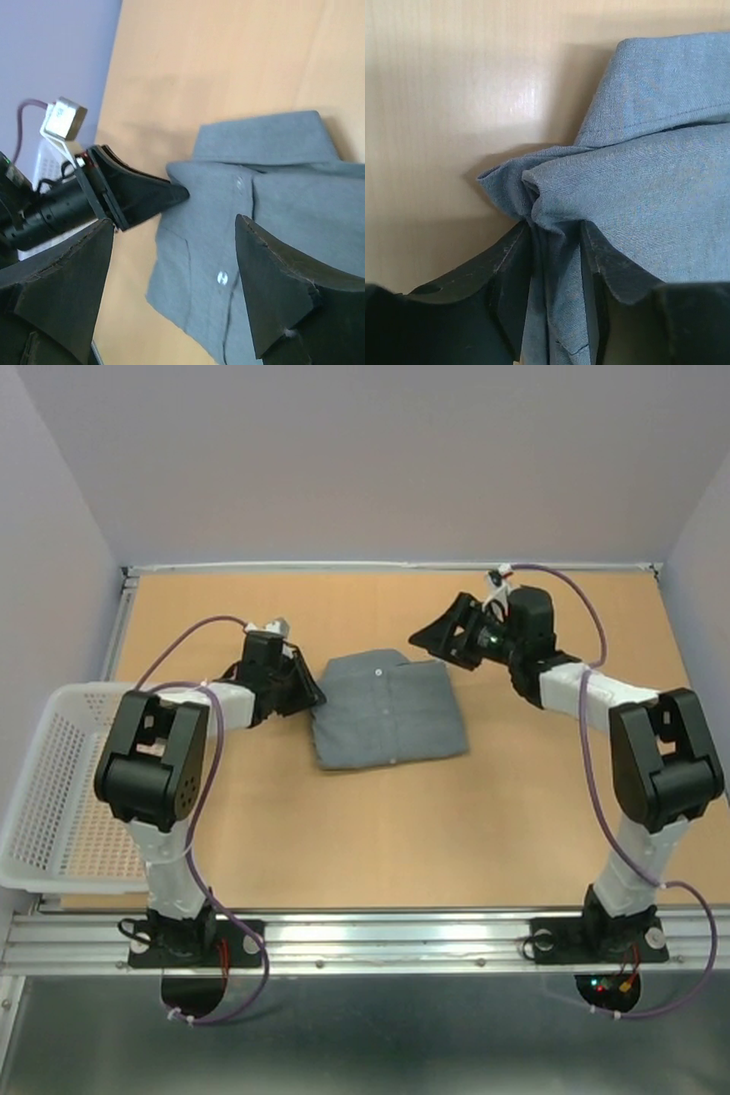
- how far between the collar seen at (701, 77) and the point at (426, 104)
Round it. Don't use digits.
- five inches
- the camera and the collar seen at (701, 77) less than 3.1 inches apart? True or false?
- false
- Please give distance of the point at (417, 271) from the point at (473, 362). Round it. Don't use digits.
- three inches
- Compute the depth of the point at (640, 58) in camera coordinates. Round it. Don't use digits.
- six inches
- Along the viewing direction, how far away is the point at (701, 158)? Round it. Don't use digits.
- six inches
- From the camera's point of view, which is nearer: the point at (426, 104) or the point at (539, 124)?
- the point at (426, 104)
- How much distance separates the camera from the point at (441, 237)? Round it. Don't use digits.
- five inches
